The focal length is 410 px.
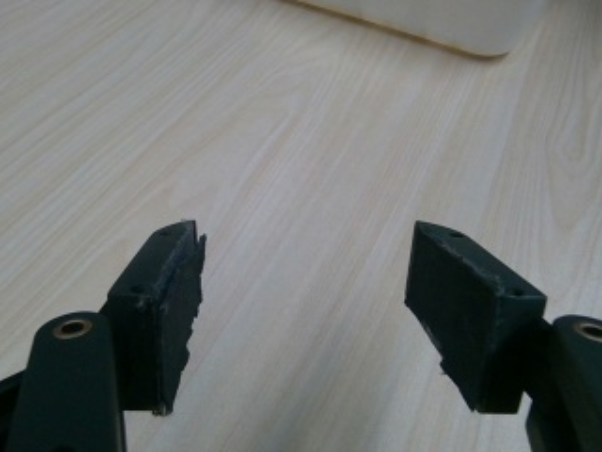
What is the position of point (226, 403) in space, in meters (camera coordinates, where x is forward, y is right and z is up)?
(0.157, -0.029, -0.069)

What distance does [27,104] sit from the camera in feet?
0.859

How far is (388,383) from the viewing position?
164mm

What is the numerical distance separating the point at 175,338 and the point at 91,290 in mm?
128

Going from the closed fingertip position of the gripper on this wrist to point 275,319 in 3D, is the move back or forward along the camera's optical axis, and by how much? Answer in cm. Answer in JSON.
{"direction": "forward", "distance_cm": 6.4}

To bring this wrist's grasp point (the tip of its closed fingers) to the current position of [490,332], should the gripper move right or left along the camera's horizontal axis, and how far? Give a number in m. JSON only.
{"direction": "right", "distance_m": 0.033}

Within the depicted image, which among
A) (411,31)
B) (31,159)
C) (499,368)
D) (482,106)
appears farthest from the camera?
(411,31)

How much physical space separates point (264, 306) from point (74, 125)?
0.177m

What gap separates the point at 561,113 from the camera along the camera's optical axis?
0.260m

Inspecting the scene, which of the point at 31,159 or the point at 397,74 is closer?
the point at 31,159

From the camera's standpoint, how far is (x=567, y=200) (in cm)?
22.0

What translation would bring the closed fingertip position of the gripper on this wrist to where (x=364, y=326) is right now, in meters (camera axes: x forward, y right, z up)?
(0.063, 0.026, -0.035)

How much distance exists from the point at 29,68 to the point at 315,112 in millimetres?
216

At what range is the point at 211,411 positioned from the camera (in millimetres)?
155

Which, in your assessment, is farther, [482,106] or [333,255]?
[482,106]

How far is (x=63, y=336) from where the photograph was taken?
0.205 feet

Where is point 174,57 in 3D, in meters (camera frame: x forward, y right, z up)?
(0.295, -0.094, 0.125)

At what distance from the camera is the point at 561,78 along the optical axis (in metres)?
0.280

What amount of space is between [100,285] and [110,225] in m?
0.035

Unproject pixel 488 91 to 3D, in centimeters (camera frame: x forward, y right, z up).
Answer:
(27.1, 12.0, 8.6)

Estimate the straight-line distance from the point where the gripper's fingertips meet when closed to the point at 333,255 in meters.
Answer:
0.085

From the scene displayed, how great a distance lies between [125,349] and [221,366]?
10.3cm

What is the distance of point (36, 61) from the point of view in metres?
0.292

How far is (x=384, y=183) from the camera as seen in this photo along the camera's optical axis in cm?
22.4

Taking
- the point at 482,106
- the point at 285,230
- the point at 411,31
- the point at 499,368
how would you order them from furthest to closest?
the point at 411,31 → the point at 482,106 → the point at 285,230 → the point at 499,368

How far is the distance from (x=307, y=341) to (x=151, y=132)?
0.530 ft

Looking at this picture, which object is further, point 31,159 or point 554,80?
point 554,80
